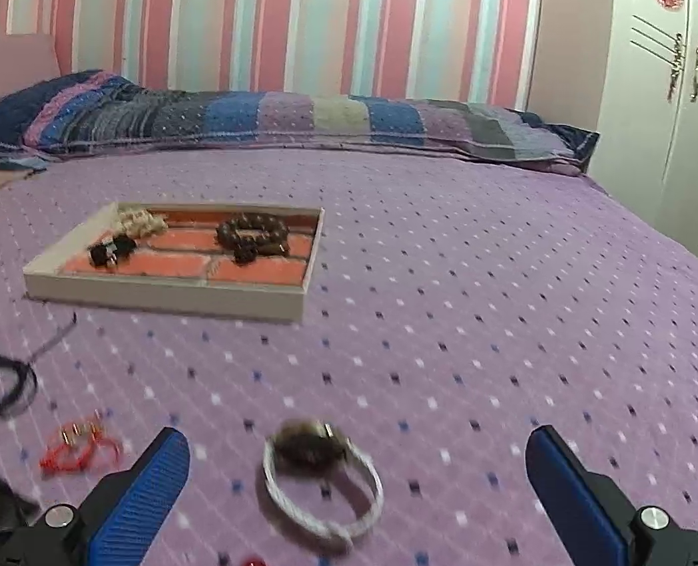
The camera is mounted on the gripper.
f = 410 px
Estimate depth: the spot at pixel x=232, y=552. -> ~18 cm.
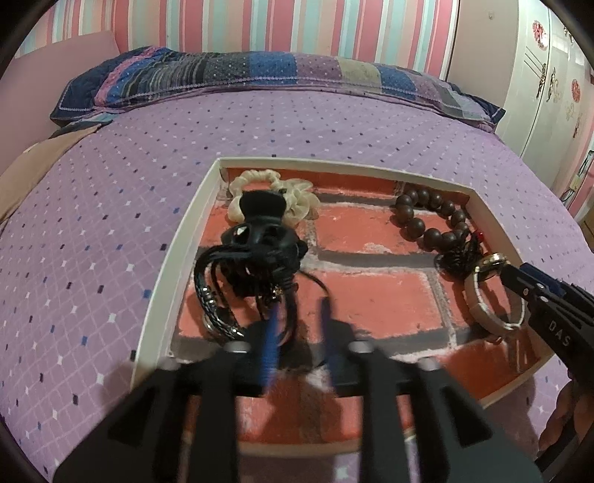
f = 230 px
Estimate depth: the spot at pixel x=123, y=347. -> ~12 cm.
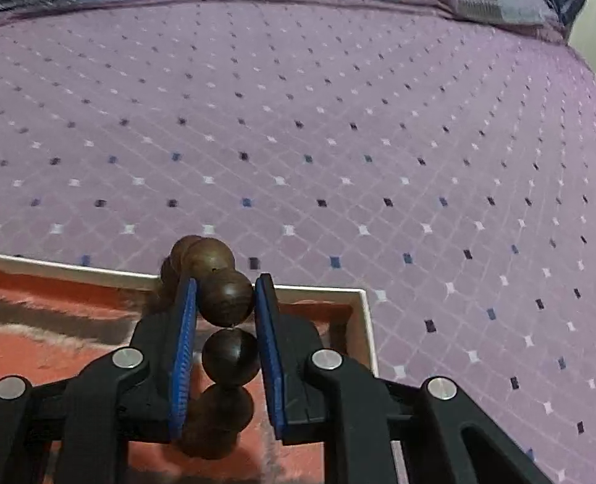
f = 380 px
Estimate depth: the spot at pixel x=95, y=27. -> ~48 cm.
